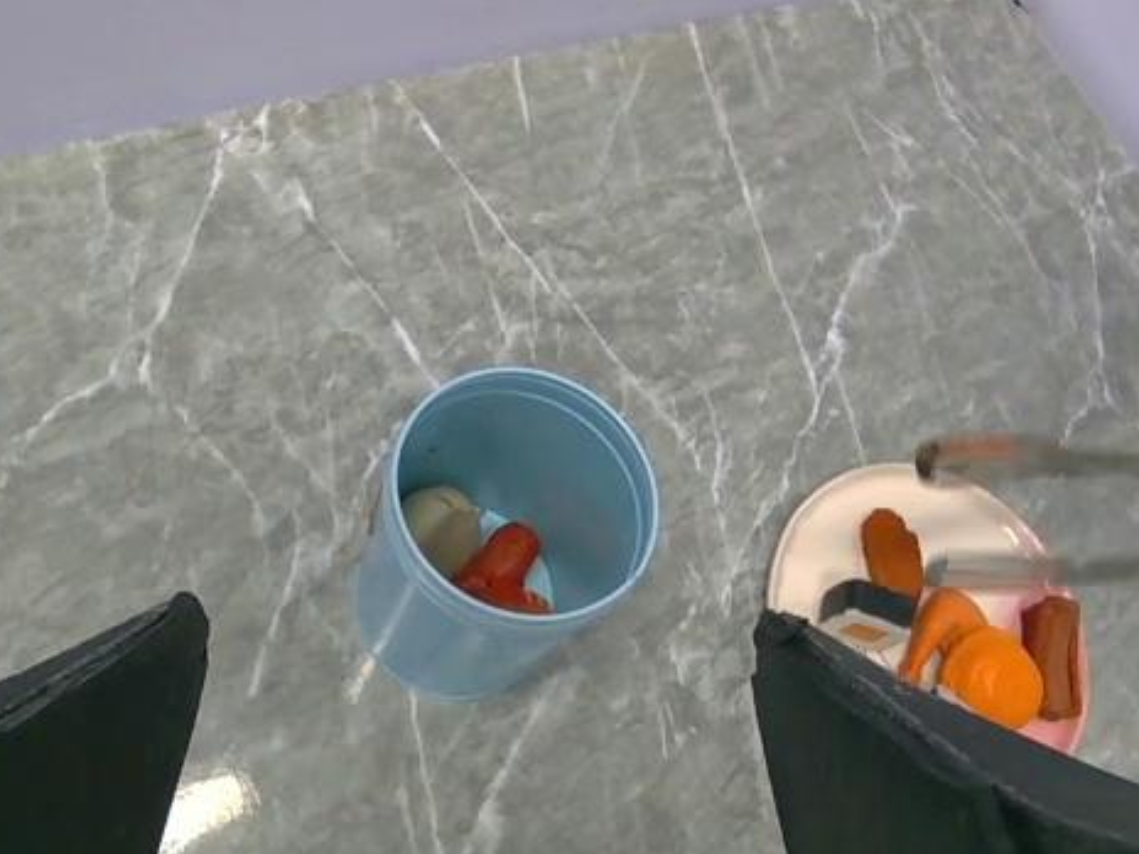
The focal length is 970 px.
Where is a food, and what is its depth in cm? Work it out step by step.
Location: (1049, 629)
Edge pixels: (1049, 597), (1053, 720)
Size in pixels = √((1053 − 1049)² + (720 − 597)²) = 123 px
Real size ≈ 7.2 cm
Distance from the camera = focal length × real size / size in pixels = 970 × 7.2 / 123 = 56.8 cm
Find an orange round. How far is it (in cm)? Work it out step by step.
Location: (990, 668)
Edge pixels: (960, 639), (1035, 714)
Size in pixels = √((1035 − 960)² + (714 − 639)²) = 106 px
Real size ≈ 5.5 cm
Distance from the camera = focal length × real size / size in pixels = 970 × 5.5 / 106 = 50.3 cm
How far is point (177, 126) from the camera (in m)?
0.570
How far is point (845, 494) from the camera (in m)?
0.579
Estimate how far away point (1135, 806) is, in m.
0.076
